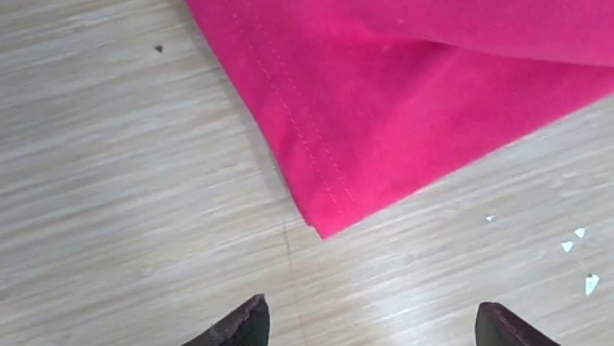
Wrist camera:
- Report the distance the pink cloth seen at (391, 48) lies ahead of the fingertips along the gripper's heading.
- Roughly 10.8 cm.
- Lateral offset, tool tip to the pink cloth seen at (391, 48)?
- Should be 0.6 cm right.
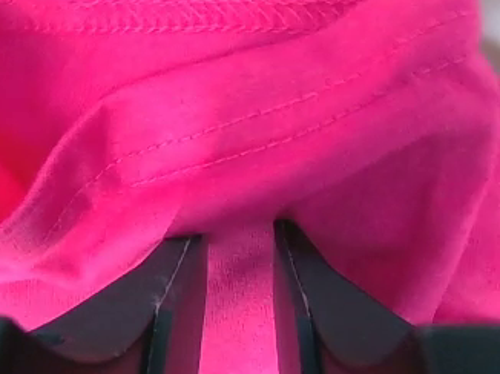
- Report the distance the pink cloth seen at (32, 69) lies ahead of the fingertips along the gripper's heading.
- Roughly 2.1 cm.
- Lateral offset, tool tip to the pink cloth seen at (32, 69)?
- Should be 4.7 cm left.
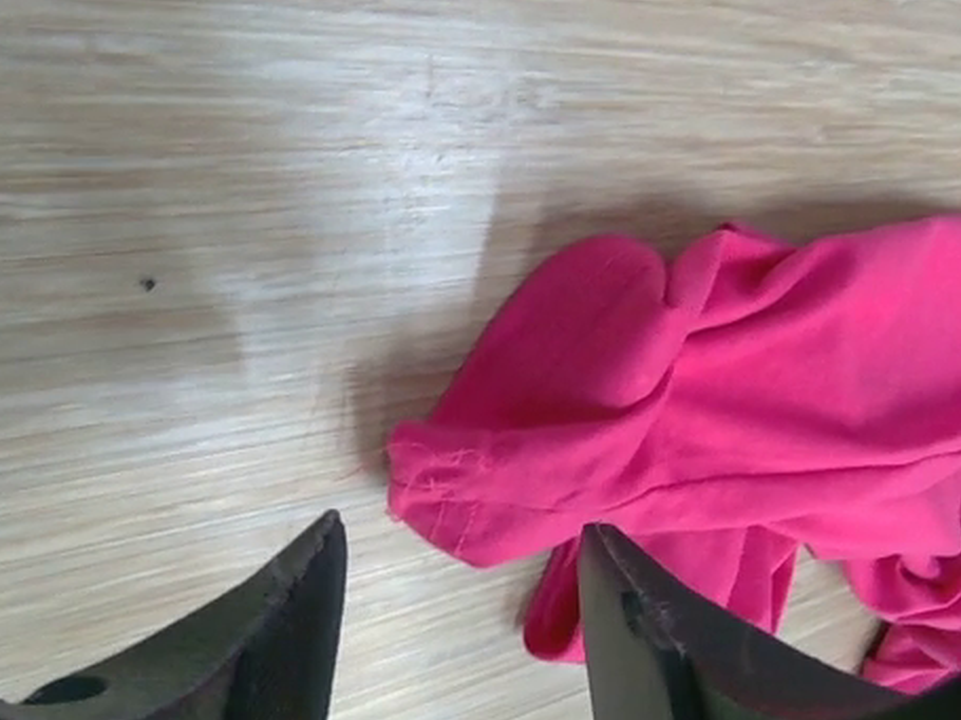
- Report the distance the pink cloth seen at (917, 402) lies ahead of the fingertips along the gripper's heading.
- Roughly 9.8 cm.
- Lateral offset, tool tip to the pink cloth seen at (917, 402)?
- Should be 14.7 cm right.
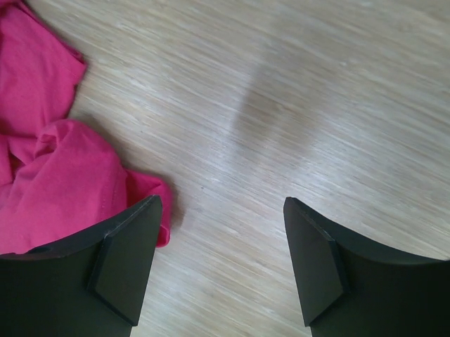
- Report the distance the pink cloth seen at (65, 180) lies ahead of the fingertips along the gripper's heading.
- Roughly 6.3 cm.
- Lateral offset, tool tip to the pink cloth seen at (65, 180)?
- Should be 13.9 cm left.
